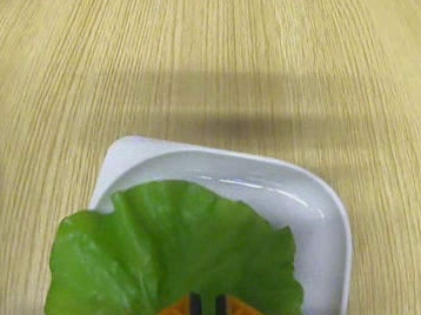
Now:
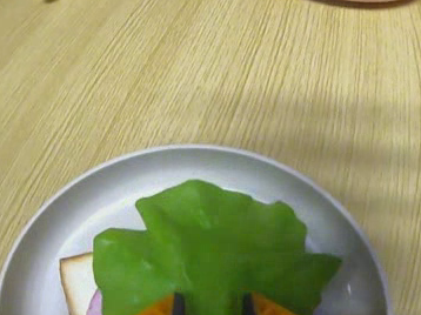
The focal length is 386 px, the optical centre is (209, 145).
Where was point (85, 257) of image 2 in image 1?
out of view
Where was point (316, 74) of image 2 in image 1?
out of view
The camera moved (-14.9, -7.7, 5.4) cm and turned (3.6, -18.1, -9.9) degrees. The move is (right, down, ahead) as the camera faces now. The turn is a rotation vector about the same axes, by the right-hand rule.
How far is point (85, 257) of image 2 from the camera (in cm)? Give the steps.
Match in image 1: out of view, so can't triangulate
Depth by eye: about 18.8 cm
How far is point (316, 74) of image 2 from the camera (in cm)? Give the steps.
Match in image 1: out of view, so can't triangulate
Depth by eye: about 27.2 cm
